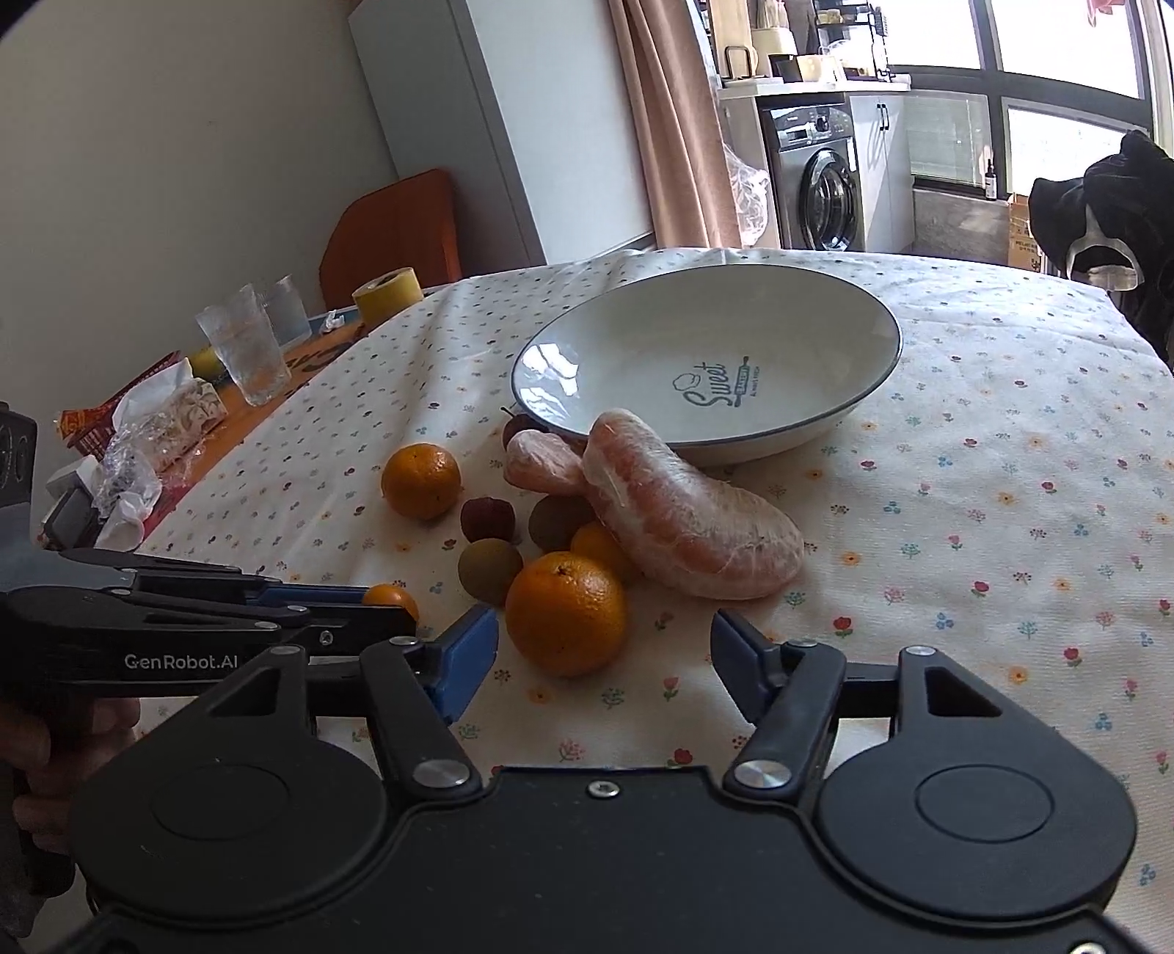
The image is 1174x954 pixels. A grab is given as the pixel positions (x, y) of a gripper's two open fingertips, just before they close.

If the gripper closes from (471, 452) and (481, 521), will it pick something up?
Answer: No

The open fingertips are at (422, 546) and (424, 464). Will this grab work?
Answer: Yes

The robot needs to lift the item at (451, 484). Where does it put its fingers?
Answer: [[371, 547], [484, 449]]

